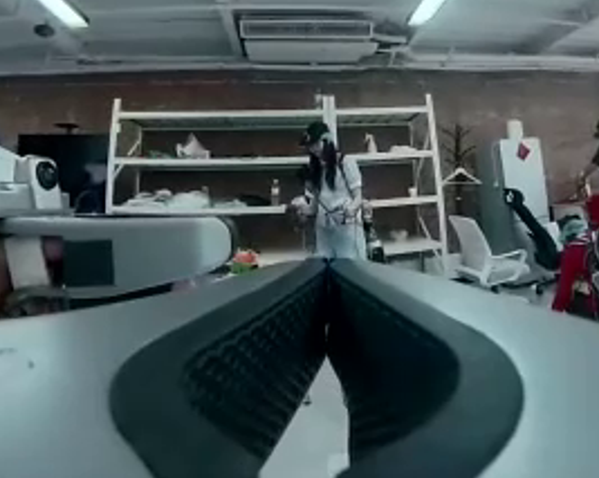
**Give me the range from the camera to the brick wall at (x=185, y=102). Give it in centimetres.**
The brick wall at (x=185, y=102) sits about 346 centimetres away.

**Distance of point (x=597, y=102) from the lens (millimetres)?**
3609 millimetres, roughly.

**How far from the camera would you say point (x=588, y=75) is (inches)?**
Estimated at 140 inches.

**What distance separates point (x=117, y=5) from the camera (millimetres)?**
I'd say 2527 millimetres.

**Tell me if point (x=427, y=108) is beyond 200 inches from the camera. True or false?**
False

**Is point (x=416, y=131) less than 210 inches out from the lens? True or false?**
True

